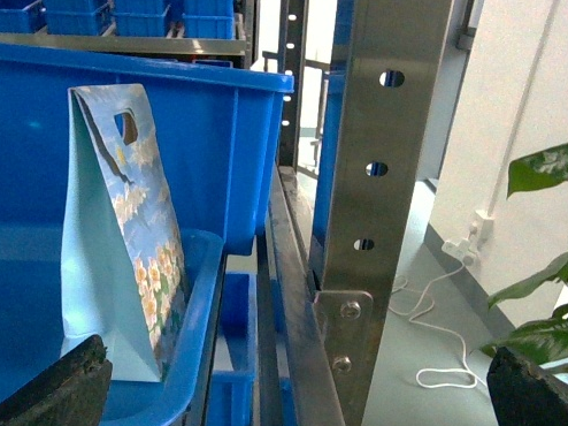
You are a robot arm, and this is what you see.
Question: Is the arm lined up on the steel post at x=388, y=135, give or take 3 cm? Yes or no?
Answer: No

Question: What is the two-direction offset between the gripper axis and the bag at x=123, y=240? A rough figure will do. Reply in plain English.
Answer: Shift 8 cm left and 4 cm down.

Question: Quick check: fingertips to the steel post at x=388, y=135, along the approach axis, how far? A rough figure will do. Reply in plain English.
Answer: That'd be 17 cm.

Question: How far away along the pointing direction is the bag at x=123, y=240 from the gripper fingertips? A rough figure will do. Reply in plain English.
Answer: 13 cm forward.

